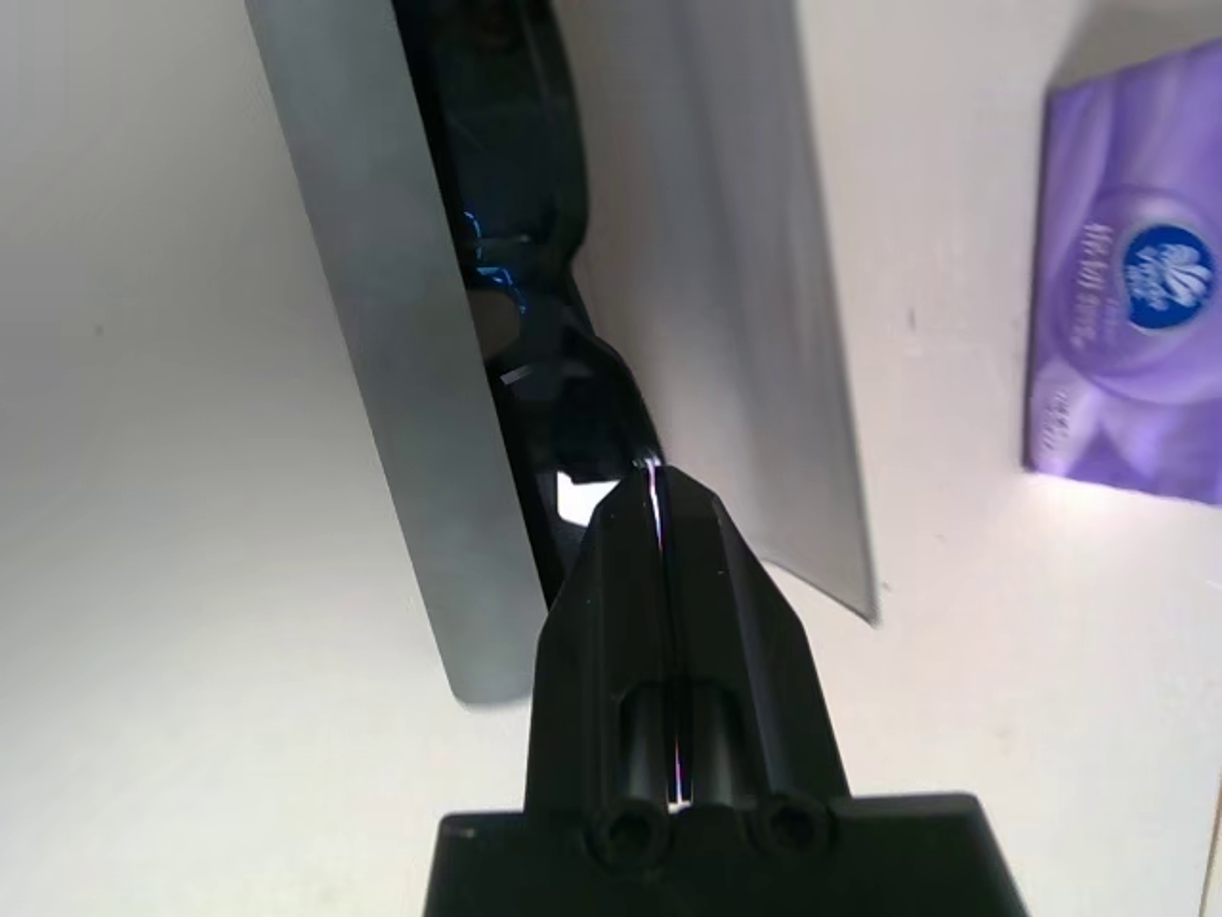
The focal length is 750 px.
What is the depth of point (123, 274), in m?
0.140
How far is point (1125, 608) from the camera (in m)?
0.273
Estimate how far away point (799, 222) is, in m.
0.144
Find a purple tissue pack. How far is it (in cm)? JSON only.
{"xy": [1127, 339], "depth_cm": 20.3}
